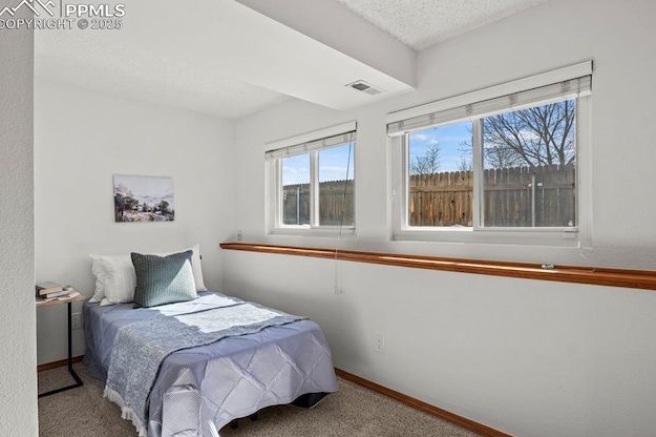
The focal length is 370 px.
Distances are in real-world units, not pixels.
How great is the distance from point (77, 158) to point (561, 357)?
3867 mm

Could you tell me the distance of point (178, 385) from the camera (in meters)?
1.90

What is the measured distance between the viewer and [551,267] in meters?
1.98

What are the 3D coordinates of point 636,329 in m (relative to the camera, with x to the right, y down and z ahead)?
(1.40, 0.50, 1.70)

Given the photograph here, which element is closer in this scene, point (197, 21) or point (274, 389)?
point (197, 21)

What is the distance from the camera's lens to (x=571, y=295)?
73.5 inches

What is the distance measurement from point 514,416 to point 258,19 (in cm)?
245

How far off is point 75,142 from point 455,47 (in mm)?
3194

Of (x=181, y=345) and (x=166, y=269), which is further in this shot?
(x=166, y=269)

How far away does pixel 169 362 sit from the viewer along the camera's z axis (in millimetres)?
1998

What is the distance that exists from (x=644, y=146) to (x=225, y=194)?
3.69 m

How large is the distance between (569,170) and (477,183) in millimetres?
521

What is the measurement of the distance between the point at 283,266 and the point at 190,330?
1.15 metres

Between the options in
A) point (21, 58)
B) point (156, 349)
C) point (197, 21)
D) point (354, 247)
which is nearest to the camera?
point (21, 58)

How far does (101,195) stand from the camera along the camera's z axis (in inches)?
135

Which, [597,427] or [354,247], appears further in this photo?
[354,247]

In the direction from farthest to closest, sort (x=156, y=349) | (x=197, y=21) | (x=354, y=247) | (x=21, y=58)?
(x=354, y=247), (x=156, y=349), (x=197, y=21), (x=21, y=58)

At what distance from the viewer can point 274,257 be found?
355 cm

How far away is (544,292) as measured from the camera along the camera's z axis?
1.95 meters

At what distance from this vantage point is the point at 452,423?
226 cm

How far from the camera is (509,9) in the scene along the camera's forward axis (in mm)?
2137

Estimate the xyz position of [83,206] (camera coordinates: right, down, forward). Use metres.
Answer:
(-2.17, -0.11, 3.32)

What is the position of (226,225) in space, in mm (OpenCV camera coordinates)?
(-1172, 78, 4314)
